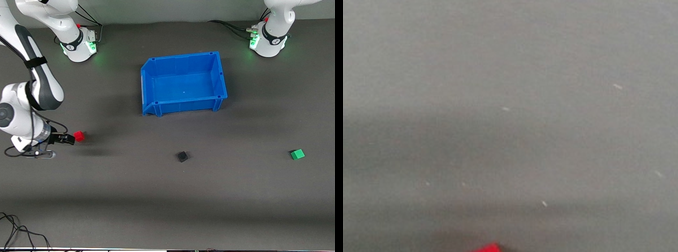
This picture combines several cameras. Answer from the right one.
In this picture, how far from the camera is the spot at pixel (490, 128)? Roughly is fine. 25 centimeters
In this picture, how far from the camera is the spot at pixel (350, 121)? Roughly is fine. 25 centimeters
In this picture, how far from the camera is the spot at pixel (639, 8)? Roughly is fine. 24 centimeters
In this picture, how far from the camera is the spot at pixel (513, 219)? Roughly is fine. 26 centimeters
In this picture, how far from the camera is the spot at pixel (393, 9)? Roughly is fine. 24 centimeters
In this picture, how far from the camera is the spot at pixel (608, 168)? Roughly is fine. 26 centimeters
